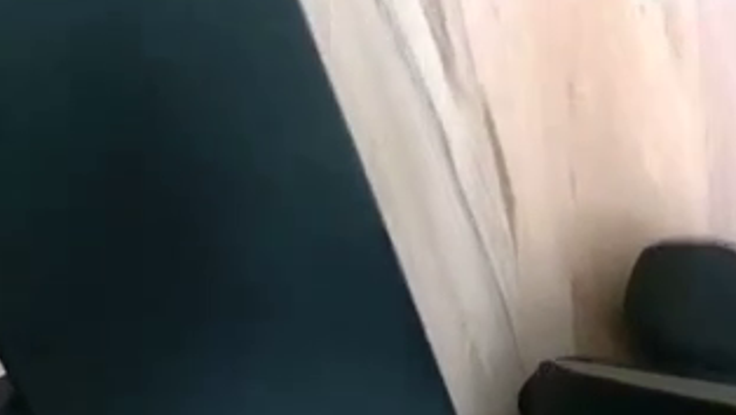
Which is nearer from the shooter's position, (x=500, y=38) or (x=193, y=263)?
(x=193, y=263)

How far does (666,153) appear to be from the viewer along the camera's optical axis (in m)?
0.17

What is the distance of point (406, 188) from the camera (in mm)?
155

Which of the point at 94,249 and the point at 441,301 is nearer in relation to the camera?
the point at 94,249

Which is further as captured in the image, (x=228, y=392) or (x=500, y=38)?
(x=500, y=38)

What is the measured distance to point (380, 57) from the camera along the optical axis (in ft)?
0.49

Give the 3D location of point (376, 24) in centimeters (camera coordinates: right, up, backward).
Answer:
(0.1, 3.4, -14.7)

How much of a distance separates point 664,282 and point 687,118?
37 millimetres

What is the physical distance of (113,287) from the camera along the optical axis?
0.09 m

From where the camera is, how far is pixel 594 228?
0.563 ft

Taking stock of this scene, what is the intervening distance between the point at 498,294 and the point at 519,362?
0.02 metres

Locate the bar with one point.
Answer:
(101, 186)

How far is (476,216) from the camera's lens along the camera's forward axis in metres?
0.16

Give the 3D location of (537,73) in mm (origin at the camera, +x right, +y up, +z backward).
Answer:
(32, 26, -161)

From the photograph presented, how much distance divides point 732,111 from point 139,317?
0.450 ft

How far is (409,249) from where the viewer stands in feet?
0.52

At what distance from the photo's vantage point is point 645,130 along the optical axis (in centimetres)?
17.2
